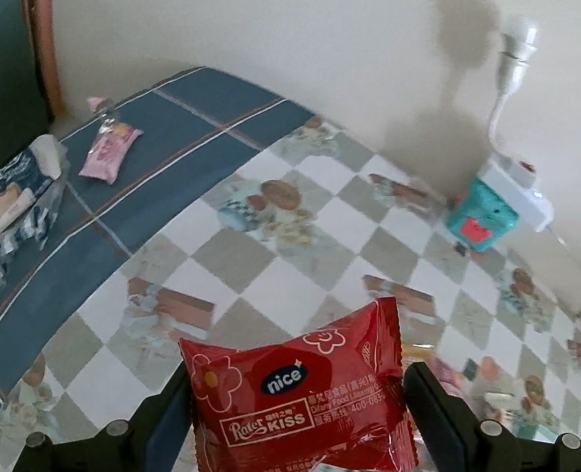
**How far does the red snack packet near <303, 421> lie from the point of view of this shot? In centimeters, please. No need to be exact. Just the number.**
8

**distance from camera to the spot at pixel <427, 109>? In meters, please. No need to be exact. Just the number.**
0.39

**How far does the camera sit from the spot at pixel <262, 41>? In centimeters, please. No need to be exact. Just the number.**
47

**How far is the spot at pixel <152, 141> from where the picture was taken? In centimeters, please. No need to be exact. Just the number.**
40

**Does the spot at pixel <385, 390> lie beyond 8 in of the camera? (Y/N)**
N

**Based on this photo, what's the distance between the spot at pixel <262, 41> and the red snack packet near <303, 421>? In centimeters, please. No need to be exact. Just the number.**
56

